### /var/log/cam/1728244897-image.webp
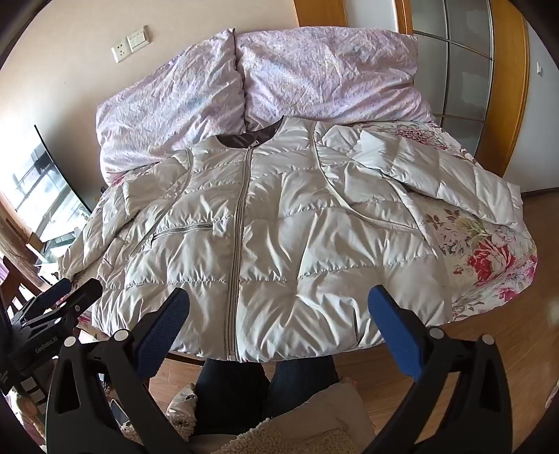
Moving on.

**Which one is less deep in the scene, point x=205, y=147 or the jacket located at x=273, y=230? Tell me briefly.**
The jacket located at x=273, y=230 is nearer the lens.

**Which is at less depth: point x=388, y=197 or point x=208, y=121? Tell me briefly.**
Point x=388, y=197 is the nearer one.

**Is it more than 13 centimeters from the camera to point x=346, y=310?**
Yes

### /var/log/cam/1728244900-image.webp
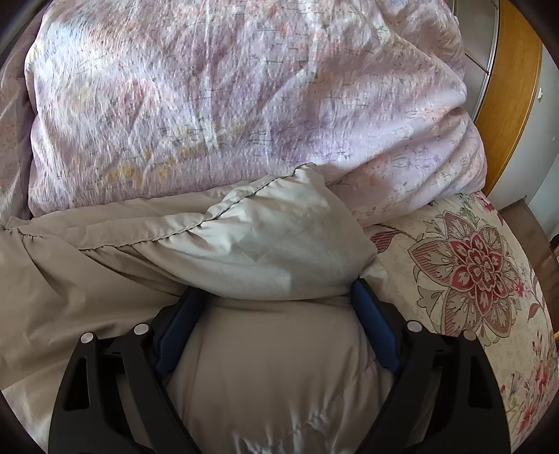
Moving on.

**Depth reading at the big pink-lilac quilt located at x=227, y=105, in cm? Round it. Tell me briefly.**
About 8 centimeters from the camera.

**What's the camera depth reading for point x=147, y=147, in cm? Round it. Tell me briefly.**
Maybe 9 centimeters.

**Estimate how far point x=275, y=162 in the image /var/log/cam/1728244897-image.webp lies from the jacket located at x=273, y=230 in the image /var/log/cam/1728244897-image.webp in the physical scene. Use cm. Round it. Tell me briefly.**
Just about 17 centimeters.

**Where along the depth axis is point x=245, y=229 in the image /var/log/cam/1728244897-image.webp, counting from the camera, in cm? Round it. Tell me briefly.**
Estimated at 30 centimeters.

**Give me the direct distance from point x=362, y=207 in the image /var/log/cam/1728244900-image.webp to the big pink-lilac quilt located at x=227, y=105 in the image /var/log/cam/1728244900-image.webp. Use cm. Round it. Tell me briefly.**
approx 9 centimeters

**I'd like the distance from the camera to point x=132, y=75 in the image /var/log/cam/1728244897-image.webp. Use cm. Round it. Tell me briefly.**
Close to 53 centimeters.

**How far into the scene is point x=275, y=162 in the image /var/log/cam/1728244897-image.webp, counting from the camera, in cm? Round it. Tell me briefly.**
Close to 41 centimeters.

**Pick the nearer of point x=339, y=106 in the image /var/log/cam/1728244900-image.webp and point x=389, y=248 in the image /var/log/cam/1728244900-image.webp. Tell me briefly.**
Point x=339, y=106 in the image /var/log/cam/1728244900-image.webp is nearer the lens.

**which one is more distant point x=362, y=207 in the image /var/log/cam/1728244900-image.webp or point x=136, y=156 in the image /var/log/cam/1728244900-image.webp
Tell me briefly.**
Point x=362, y=207 in the image /var/log/cam/1728244900-image.webp sits farther back.

